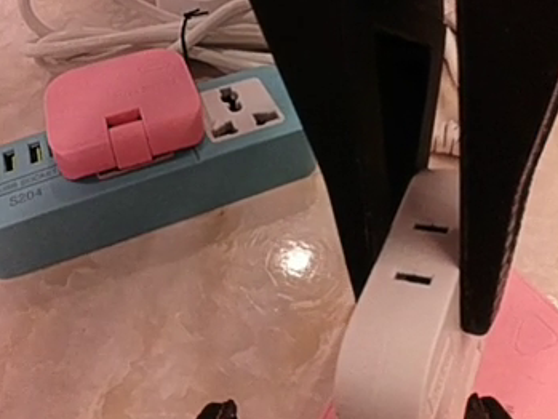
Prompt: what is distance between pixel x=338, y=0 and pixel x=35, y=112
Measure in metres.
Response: around 0.255 metres

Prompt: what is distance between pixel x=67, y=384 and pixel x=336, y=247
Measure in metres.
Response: around 0.120 metres

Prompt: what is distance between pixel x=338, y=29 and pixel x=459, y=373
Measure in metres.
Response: around 0.072 metres

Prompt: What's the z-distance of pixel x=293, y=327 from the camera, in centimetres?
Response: around 21.0 centimetres

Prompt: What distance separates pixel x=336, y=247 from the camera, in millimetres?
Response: around 233 millimetres

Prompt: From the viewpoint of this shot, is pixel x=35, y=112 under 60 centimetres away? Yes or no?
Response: yes

